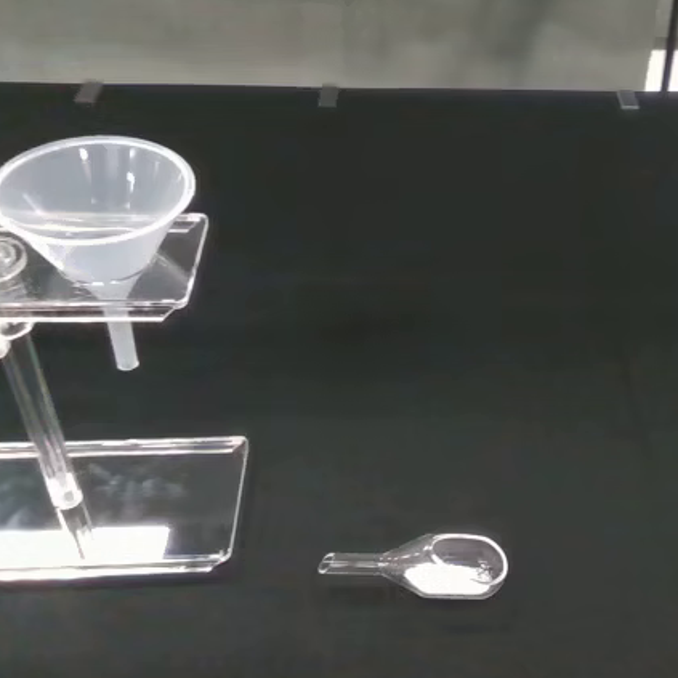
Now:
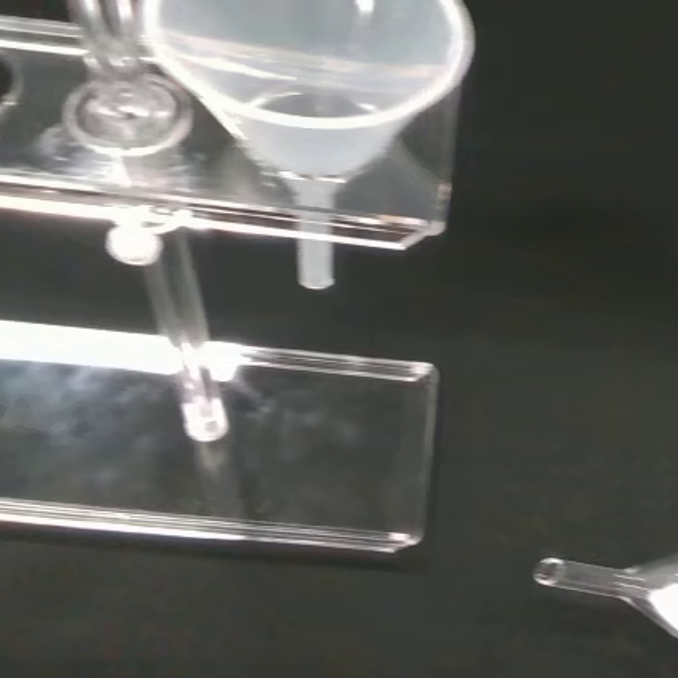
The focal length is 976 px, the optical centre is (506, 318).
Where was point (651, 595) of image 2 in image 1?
[403, 569]
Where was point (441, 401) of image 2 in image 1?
[251, 463]
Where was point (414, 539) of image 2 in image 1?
[225, 556]
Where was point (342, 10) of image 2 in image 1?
[119, 184]
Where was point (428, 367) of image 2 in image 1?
[242, 440]
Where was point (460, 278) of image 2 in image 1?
[268, 377]
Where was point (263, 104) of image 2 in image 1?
[71, 244]
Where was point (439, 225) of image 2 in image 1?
[185, 300]
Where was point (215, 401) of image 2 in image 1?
[68, 475]
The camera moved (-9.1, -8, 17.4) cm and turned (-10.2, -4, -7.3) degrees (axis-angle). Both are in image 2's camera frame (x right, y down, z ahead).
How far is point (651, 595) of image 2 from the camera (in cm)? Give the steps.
In image 1: (403, 569)
Lens distortion: small
Without the rotation = (403, 569) rotated by (10.2, 4, 7.3) degrees = (454, 379)
Parallax in y = 379 - 595 = -216 px
Pixels from centre = 379 - 318 = 61 px
Depth = (focal length × move down - pixels from centre × move ahead) / parallax = (976 × (-8) - 61 × 17.4) / (-216) = (-7808 - 1061.4) / (-216) = -8869.4 / (-216) = 41.1 cm
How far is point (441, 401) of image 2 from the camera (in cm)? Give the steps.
In image 1: (251, 463)
Lens distortion: small
Without the rotation = (251, 463) rotated by (10.2, 4, 7.3) degrees = (319, 259)
Parallax in y = 259 - 401 = -142 px
Pixels from centre = 259 - 318 = -59 px
Depth = (focal length × move down - pixels from centre × move ahead) / parallax = (976 × (-8) - (-59) × 17.4) / (-142) = (-7808 - (-1026.6)) / (-142) = -6781.4 / (-142) = 47.8 cm
